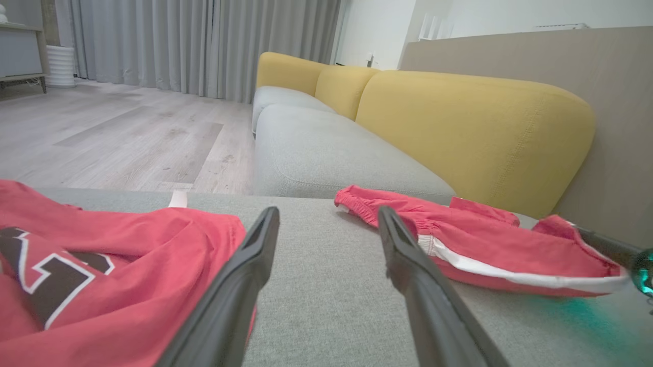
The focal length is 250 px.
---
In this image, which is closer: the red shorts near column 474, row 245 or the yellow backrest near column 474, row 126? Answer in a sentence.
It looks like the red shorts is nearer.
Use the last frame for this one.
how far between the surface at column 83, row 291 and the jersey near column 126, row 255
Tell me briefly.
Roughly 6.2 cm in a straight line.
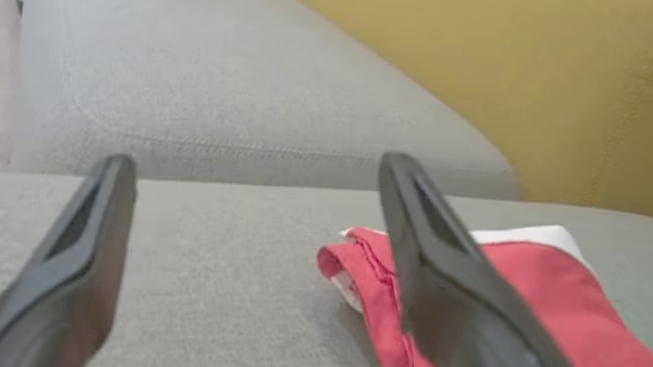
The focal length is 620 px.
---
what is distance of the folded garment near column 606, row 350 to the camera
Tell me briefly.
About 30.0 cm.
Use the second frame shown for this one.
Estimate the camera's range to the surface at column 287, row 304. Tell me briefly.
About 30.7 cm.
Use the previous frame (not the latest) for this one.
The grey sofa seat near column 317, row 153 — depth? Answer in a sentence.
The camera is 68.1 cm from the grey sofa seat near column 317, row 153.
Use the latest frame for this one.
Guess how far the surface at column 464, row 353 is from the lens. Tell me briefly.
8.0 cm.
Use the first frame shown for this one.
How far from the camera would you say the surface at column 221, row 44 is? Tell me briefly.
Depth: 297.1 cm.
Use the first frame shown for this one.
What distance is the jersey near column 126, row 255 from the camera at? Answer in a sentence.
That's 20.2 cm.
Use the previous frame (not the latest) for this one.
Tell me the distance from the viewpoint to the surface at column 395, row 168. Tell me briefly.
Roughly 71.3 cm.
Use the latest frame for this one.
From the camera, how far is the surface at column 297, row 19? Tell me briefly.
Maybe 102.2 cm.
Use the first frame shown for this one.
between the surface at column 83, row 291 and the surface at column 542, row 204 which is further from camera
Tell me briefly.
the surface at column 542, row 204
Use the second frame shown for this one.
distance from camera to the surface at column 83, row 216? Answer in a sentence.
That's 8.6 cm.
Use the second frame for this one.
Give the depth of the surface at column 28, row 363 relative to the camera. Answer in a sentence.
It's roughly 6.4 cm from the lens.
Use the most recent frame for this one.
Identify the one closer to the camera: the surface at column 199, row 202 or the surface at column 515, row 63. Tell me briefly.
the surface at column 199, row 202
